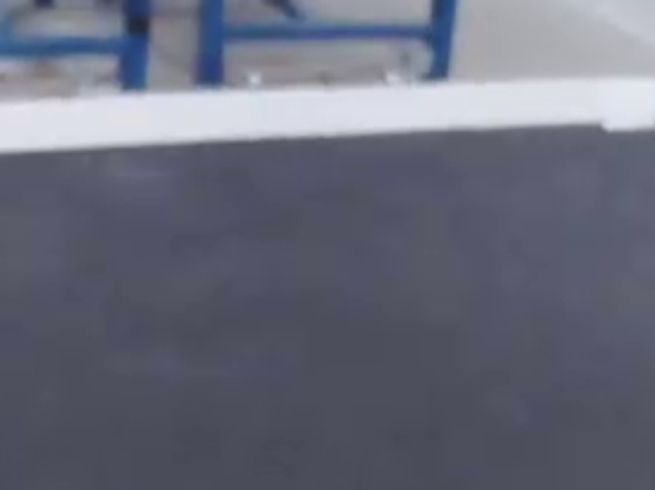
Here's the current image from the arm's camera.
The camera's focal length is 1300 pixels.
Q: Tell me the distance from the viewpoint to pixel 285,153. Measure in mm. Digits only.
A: 1037
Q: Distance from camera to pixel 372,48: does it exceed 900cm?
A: No
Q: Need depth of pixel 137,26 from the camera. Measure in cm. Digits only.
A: 326.3
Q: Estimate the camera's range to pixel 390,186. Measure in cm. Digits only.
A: 99.3
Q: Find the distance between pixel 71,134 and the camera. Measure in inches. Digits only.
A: 41.0
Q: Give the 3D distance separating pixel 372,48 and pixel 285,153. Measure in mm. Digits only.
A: 3084
